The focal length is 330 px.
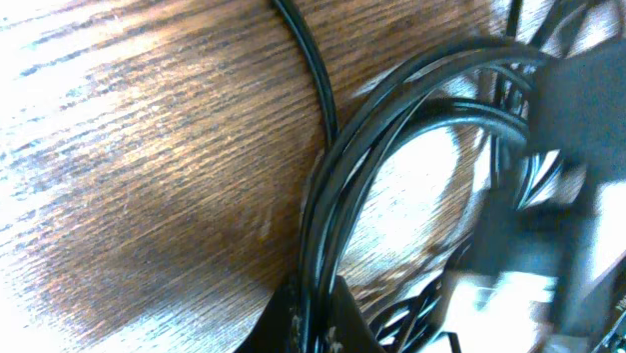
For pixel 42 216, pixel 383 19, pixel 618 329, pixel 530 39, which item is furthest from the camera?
pixel 618 329

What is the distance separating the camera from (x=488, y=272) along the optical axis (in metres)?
0.111

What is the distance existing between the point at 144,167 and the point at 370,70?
0.057m

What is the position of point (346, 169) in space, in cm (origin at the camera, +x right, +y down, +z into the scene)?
(0.9, -0.2, 8.2)

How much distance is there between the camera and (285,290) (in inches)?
3.18

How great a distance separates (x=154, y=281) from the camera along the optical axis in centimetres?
7.4

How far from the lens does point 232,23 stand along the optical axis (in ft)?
0.203

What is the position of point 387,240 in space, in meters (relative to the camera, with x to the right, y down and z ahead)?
(0.026, 0.022, 0.111)

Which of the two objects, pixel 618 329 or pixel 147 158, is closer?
pixel 147 158

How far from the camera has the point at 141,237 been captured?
6.9 centimetres

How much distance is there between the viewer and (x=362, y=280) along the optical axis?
0.113 m

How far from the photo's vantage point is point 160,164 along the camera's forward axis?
6.5 centimetres

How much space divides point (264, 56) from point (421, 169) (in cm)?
6.4

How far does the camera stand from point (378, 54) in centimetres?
8.2

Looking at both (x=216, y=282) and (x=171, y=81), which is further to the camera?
(x=216, y=282)

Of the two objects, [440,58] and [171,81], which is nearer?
[171,81]

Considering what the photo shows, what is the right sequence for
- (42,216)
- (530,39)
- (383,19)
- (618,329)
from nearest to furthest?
(42,216), (383,19), (530,39), (618,329)

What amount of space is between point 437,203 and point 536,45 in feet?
0.211

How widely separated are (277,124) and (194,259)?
3.8cm

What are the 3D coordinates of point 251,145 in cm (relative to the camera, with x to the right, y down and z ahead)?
(-1.4, -0.7, 7.4)

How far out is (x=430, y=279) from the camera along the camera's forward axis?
0.135 metres

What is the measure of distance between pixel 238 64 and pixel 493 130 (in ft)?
0.296

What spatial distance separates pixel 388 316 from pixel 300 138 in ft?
0.282
